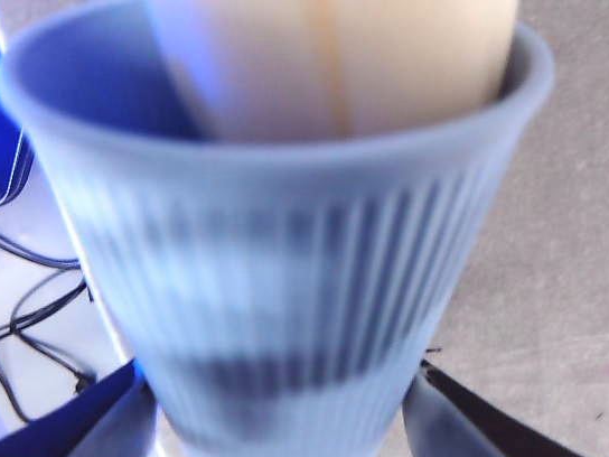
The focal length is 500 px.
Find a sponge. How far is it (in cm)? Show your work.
Position in the image: (363, 62)
Edges: (169, 71), (503, 71)
Span in the image = 503 − 169 = 334 px
Real span ≈ 6.4 cm
Distance from the camera = focal length × real span / span in the image = 500 × 6.4 / 334 = 9.6 cm
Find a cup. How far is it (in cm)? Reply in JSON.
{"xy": [284, 304], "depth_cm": 7.7}
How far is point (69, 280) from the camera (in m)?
1.02
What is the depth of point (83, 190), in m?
0.07
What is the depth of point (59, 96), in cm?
8.5
